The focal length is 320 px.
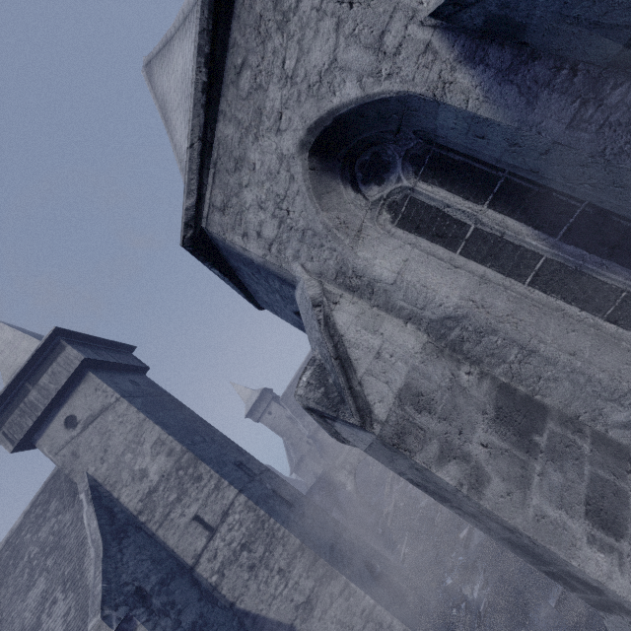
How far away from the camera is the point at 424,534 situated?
451 inches

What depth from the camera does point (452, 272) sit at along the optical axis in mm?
2947

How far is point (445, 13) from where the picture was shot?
6.92 feet

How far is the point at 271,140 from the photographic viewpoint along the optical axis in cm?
301

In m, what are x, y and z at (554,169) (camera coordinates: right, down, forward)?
(1.79, -1.10, 2.37)

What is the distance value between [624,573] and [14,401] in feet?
51.6

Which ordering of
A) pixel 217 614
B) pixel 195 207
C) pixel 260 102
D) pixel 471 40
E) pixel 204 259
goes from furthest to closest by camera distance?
pixel 217 614 → pixel 204 259 → pixel 195 207 → pixel 260 102 → pixel 471 40

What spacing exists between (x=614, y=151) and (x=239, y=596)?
40.9 feet

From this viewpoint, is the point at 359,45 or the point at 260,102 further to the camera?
the point at 260,102

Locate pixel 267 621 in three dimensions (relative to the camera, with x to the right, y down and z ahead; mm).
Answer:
(-1364, 8733, 9000)

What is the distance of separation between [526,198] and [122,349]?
54.4ft

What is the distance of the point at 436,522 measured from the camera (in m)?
11.7

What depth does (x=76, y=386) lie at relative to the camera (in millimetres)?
11430

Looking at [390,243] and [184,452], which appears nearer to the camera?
[390,243]

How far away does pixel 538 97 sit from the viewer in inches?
82.4

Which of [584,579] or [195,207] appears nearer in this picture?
[584,579]

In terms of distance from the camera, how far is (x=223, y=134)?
3217 mm

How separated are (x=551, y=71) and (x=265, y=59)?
7.25ft

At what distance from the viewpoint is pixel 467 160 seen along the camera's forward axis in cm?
280

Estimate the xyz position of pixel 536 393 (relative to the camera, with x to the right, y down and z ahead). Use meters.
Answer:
(1.97, 0.70, 2.81)

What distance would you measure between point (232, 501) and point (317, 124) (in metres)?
10.6

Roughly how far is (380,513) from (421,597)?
801cm

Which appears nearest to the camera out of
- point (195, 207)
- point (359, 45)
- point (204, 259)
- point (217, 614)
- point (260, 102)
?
point (359, 45)
